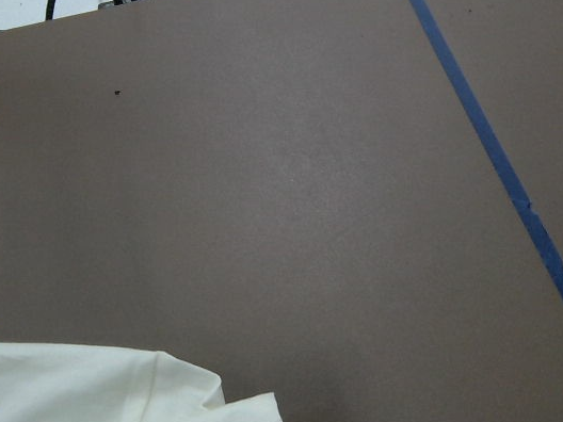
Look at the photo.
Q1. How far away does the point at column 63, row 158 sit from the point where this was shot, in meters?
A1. About 0.30 meters

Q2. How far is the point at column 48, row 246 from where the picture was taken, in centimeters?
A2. About 27 centimeters

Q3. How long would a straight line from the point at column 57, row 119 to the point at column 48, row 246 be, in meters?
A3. About 0.09 meters

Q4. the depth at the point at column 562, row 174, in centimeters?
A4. About 29 centimeters

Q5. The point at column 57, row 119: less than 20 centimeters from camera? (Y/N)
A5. N

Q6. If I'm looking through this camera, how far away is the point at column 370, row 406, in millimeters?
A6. About 239 millimeters

